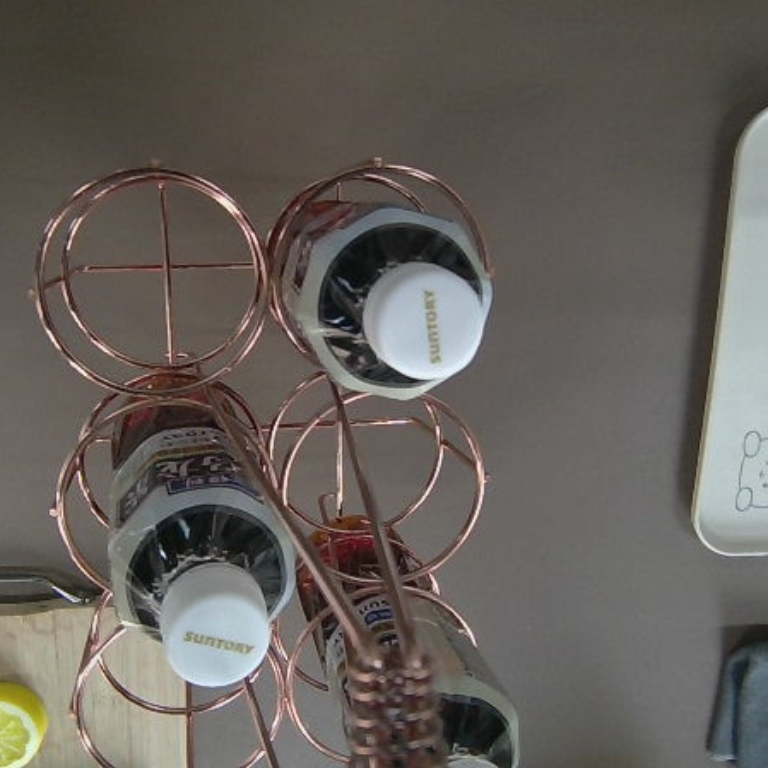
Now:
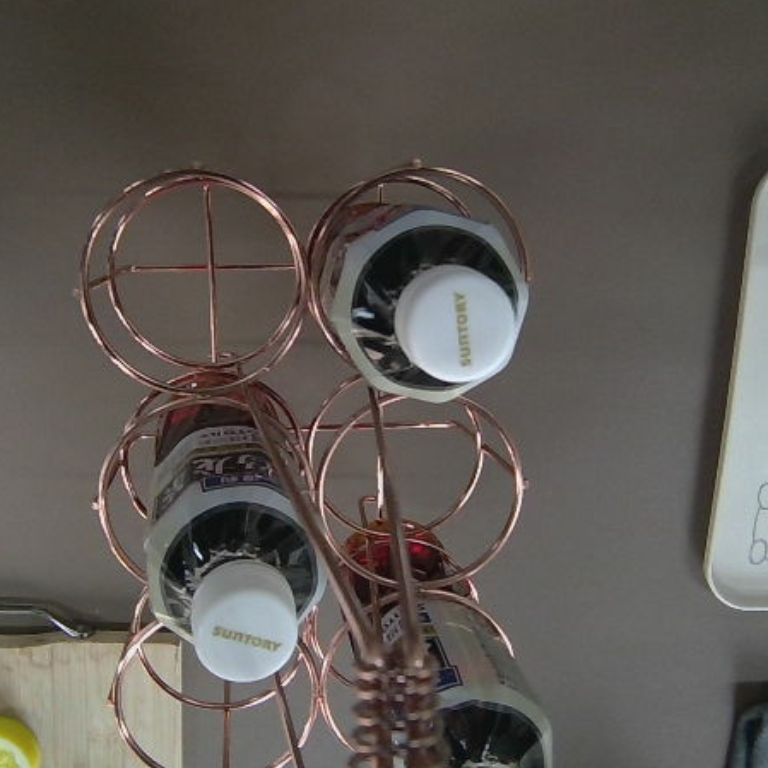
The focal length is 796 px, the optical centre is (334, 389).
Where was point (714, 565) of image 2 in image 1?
[701, 513]
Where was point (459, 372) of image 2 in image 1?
moved
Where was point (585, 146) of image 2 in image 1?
[568, 100]
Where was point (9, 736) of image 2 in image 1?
[16, 701]
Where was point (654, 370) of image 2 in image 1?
[640, 323]
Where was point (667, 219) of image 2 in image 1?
[651, 172]
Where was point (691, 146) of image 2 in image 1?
[674, 97]
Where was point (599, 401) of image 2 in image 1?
[586, 355]
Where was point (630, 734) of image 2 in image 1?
[621, 679]
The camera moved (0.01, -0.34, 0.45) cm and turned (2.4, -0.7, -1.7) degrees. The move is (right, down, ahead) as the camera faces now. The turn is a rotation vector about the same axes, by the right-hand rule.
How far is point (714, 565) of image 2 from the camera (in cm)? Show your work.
Match in image 1: (701, 513)
Lens distortion: small
Corrected for the turn = (701, 513) rotated by (-2.4, 0.7, 1.7) degrees = (711, 559)
Shift in y = 559 - 565 = -6 px, too small to triangulate
Estimated depth: about 54.9 cm
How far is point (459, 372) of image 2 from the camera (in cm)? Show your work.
Match in image 1: it moved, so can't triangulate
Estimated depth: about 22.7 cm
